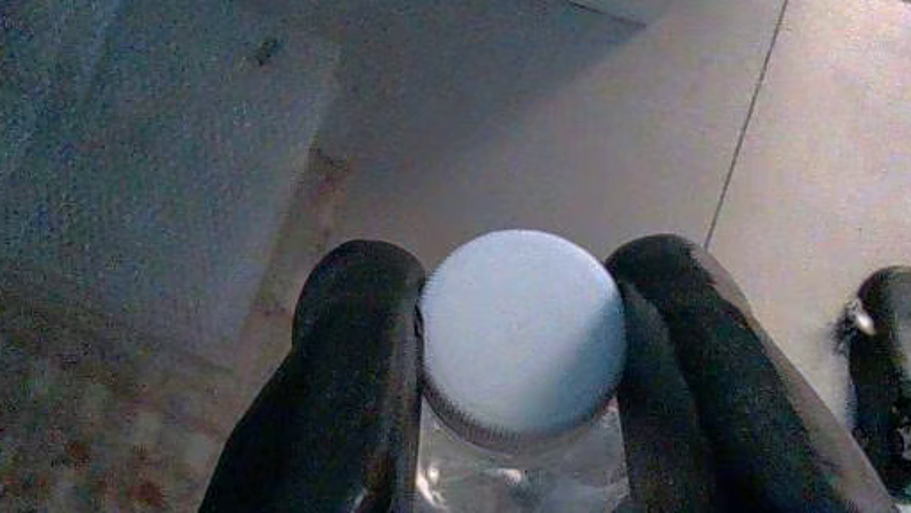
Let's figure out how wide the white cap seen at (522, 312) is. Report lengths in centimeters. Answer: 2.4 cm.
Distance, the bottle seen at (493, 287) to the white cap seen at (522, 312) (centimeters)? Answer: 0.5 cm.
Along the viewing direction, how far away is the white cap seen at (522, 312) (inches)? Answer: 3.5 in.
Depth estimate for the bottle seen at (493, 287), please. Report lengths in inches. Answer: 3.5 in.
